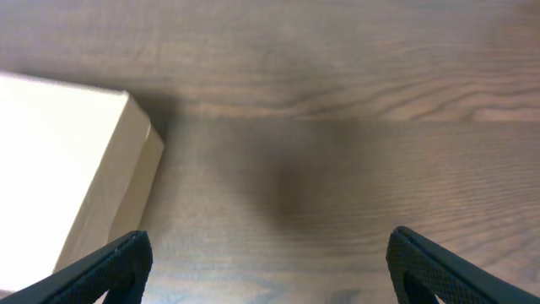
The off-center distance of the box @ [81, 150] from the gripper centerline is 0.127 meters to the left.
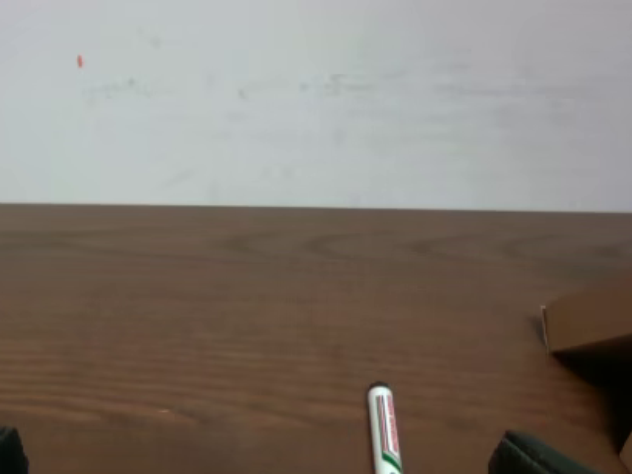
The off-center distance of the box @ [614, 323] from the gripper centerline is 0.222 meters to the right.
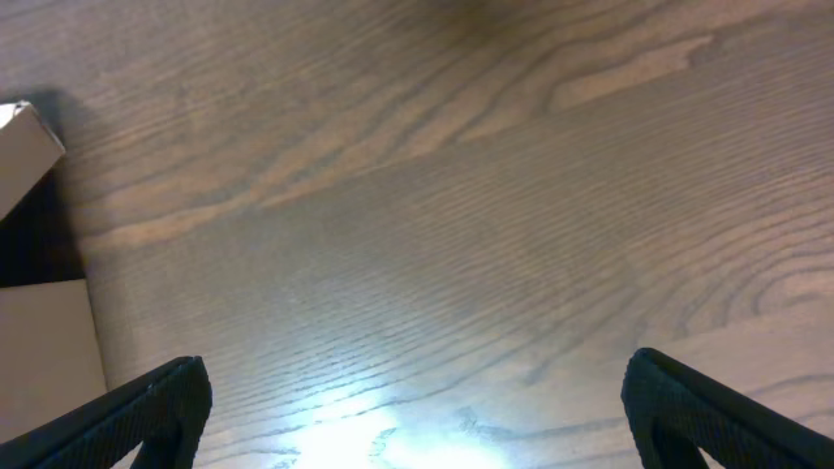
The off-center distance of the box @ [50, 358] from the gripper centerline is 0.239 meters to the left.
